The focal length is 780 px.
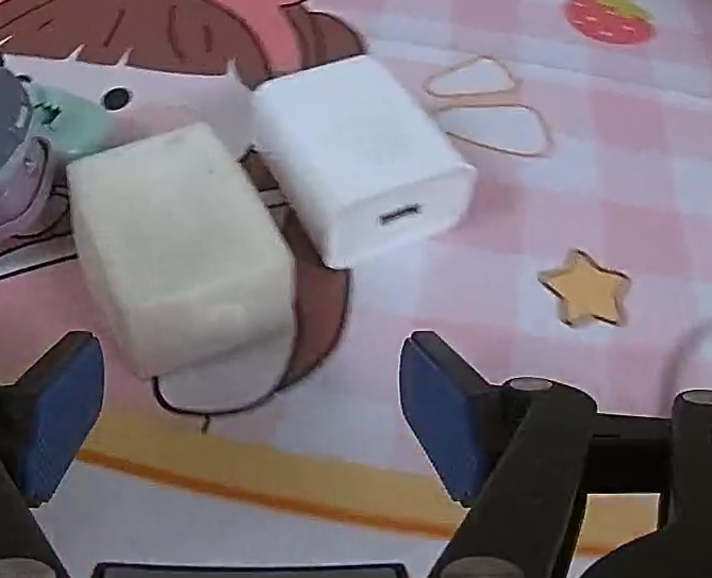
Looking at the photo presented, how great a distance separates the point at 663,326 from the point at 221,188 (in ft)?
0.40

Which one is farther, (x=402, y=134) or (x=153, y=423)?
(x=402, y=134)

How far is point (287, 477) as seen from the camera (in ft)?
0.57

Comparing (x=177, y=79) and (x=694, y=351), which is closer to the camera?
(x=694, y=351)

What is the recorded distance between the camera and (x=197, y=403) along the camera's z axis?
0.601 ft

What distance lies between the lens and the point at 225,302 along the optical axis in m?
0.18

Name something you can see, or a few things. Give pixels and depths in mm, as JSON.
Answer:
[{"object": "white charger", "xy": [362, 154], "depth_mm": 202}, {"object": "white foam block", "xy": [186, 245], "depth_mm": 176}]

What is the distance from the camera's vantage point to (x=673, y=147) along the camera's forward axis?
0.25 metres

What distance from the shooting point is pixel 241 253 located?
0.18 meters

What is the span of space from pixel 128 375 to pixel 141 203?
0.04m

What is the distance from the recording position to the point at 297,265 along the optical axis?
21.0cm

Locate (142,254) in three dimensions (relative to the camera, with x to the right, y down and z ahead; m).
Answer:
(-0.048, -0.007, 0.174)

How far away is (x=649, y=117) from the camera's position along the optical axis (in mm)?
258

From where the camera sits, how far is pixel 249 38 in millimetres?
268

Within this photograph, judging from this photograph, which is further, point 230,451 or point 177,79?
point 177,79

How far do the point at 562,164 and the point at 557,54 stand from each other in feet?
0.19

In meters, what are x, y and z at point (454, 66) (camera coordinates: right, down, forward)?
(0.035, -0.076, 0.266)

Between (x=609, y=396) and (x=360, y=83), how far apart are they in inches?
4.24
